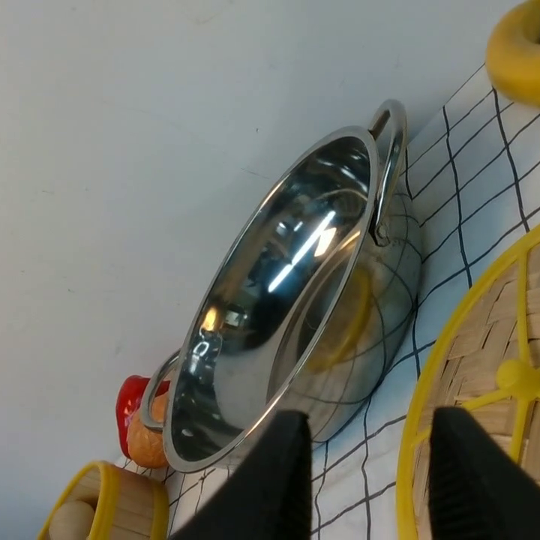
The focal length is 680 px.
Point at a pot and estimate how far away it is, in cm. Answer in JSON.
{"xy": [295, 334], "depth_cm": 58.5}
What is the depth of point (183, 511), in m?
0.617
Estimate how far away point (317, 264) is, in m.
0.579
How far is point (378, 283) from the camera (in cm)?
41.6
